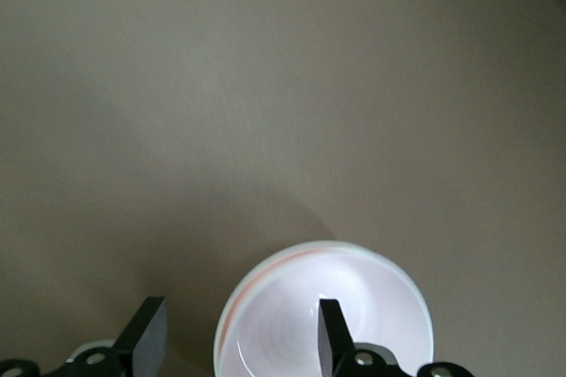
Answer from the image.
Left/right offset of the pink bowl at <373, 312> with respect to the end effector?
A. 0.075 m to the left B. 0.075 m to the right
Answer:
B. 0.075 m to the right
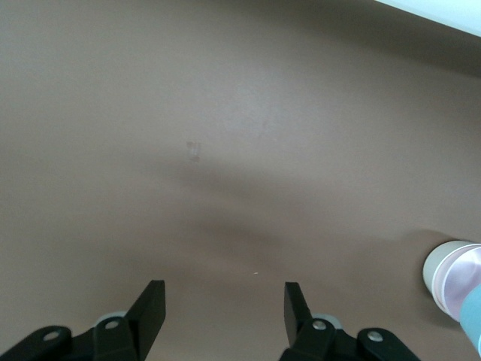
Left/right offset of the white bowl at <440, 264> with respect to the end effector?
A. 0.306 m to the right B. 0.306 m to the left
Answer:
A. 0.306 m to the right
